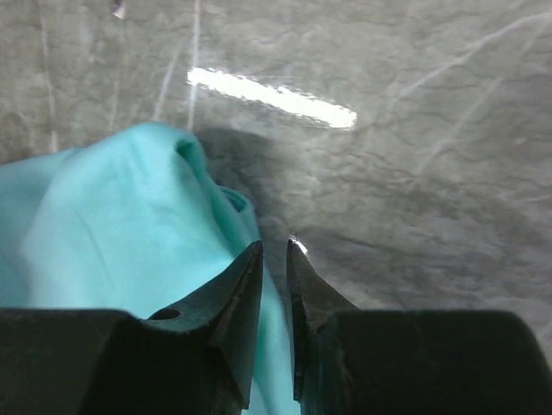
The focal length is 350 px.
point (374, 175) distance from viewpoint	147 millimeters.
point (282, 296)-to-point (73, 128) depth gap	28 millimeters.
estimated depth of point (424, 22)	128 millimeters.
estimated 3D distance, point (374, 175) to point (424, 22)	60 millimeters.
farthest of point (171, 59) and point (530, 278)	Point (171, 59).
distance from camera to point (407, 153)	140 millimeters.
